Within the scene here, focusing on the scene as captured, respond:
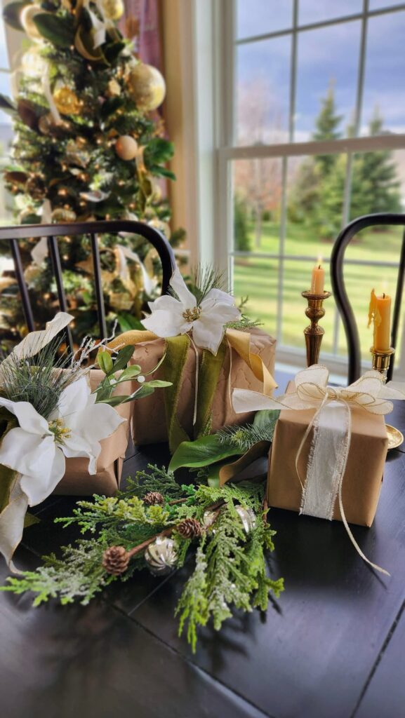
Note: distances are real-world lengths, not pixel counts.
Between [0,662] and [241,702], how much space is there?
0.71 feet

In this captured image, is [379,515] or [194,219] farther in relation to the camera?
[194,219]

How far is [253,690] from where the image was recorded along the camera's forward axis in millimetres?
383

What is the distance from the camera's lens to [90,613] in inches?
18.1

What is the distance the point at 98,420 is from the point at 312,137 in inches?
75.5

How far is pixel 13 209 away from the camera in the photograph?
202 cm

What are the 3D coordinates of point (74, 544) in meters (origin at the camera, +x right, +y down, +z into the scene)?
(-0.15, 0.22, 0.54)

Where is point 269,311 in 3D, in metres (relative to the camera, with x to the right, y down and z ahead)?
(0.36, -0.25, 2.50)

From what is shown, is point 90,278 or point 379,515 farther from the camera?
point 90,278

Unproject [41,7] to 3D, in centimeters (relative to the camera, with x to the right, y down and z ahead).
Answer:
(-58, -127, 168)

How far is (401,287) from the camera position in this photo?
1.12m

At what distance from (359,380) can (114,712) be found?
43 centimetres

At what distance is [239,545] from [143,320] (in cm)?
32

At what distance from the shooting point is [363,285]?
279 cm

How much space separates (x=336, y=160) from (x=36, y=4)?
4.31 feet

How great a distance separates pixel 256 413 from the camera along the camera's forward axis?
0.72 m

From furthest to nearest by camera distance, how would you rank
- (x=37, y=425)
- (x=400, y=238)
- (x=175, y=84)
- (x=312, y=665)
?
(x=400, y=238) > (x=175, y=84) > (x=37, y=425) > (x=312, y=665)

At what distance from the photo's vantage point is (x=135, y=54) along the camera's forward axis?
81.7 inches

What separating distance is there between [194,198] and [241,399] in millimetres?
1846

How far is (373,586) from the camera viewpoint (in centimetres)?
48

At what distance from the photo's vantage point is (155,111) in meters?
2.18

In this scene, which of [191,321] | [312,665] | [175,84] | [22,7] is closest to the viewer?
[312,665]
